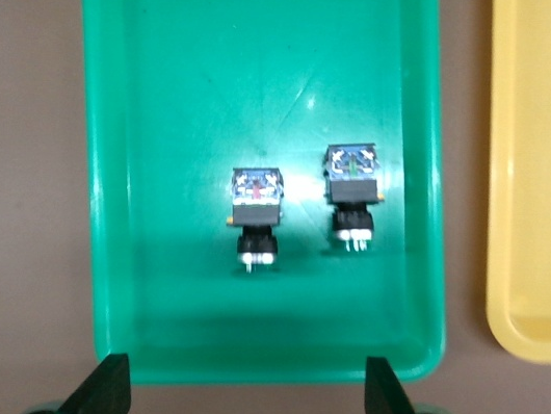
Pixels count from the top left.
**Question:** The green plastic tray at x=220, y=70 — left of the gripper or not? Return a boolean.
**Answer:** True

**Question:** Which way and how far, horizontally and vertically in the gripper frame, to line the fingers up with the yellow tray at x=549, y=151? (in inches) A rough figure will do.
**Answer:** right: 8 / up: 4

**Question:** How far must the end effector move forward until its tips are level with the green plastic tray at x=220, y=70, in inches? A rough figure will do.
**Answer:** 6

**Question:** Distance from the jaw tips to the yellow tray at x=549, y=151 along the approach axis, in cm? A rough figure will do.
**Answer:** 14

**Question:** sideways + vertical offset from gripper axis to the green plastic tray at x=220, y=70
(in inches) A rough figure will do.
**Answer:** left: 1 / up: 6

